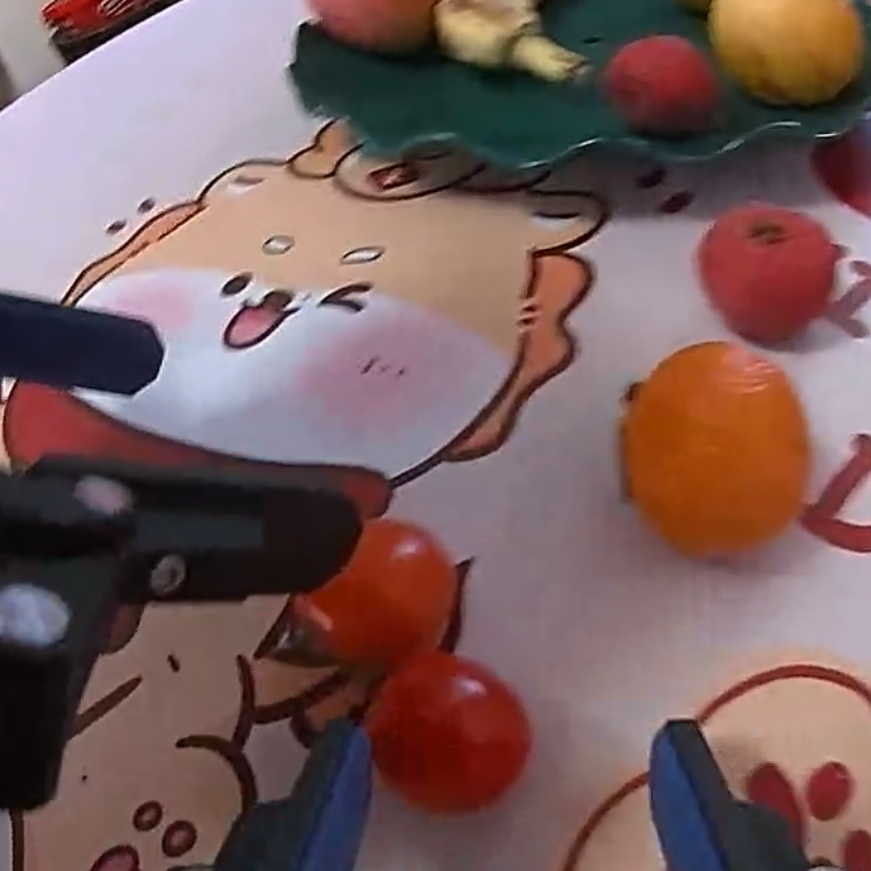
What is the depth value of the small orange @ [712, 435]? A rough figure will do. Write numbers in words.
Answer: Five inches
I'm curious how wide the round red stemmed tomato @ [453, 737] is. A rough figure will do. Write numbers in words.
Answer: One inch
Which lies at a shorter distance from the camera: the small red fruit @ [761, 258] or the round red stemmed tomato @ [453, 737]?
Answer: The round red stemmed tomato
